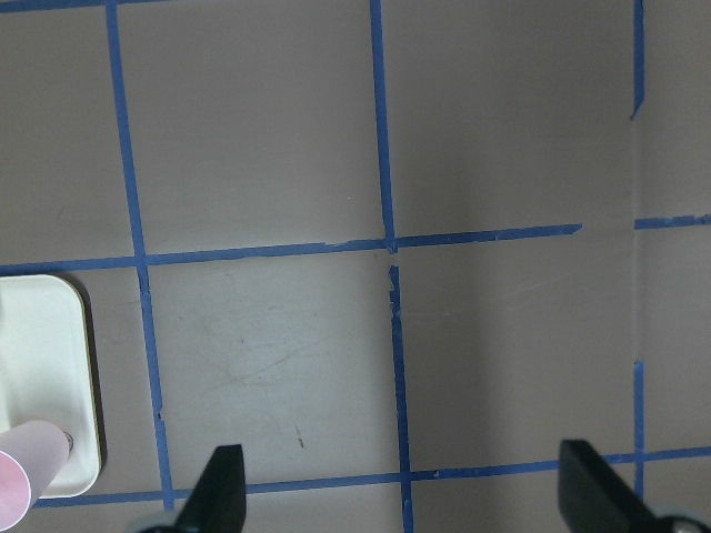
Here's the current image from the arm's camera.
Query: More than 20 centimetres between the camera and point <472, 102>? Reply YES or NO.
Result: YES.
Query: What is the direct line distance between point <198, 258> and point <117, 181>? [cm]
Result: 10.3
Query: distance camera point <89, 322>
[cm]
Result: 49.9
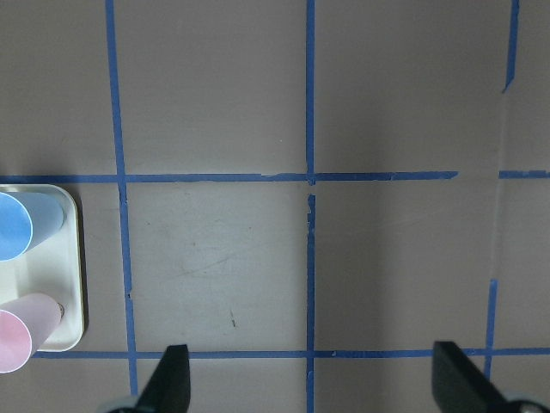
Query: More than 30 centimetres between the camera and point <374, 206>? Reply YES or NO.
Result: YES.
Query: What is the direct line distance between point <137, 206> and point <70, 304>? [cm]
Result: 16.1
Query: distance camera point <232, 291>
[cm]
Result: 52.7
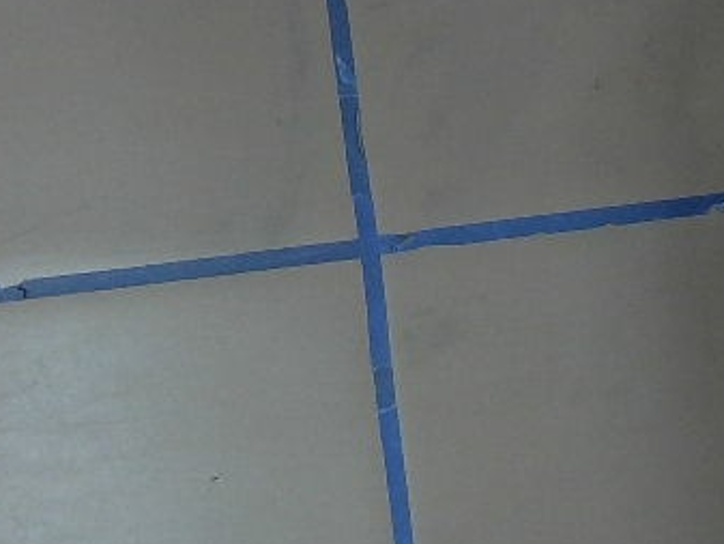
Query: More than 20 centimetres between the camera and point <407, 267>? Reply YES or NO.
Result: YES.
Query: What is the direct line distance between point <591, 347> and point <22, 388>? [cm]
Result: 29.7
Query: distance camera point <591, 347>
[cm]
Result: 51.8
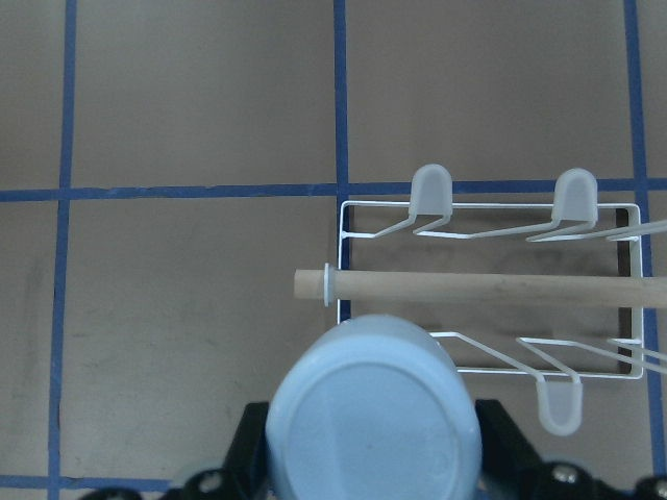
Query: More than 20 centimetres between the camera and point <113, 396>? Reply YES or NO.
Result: YES.
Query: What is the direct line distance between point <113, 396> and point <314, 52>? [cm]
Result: 33.2
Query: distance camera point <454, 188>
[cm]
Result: 39.3
